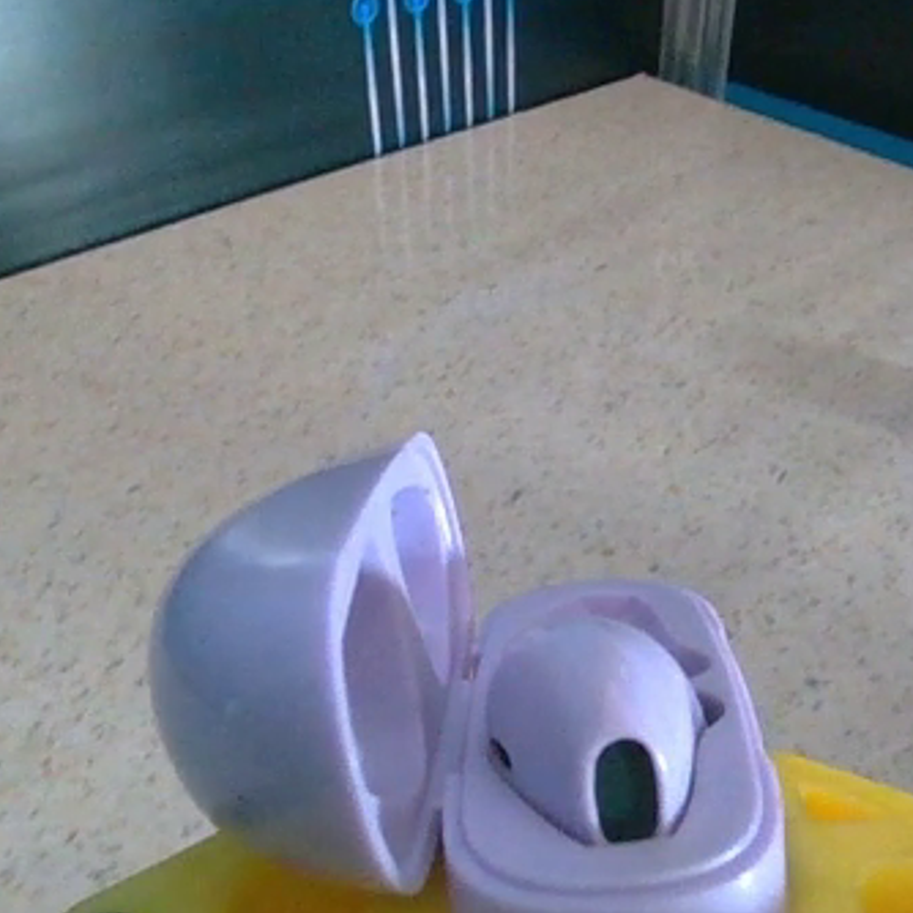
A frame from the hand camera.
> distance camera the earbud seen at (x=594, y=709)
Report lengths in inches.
The camera is 2.4 in from the earbud seen at (x=594, y=709).
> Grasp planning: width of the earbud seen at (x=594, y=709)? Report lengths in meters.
Roughly 0.013 m.
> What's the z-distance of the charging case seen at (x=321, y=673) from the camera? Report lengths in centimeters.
About 5.6 cm from the camera.
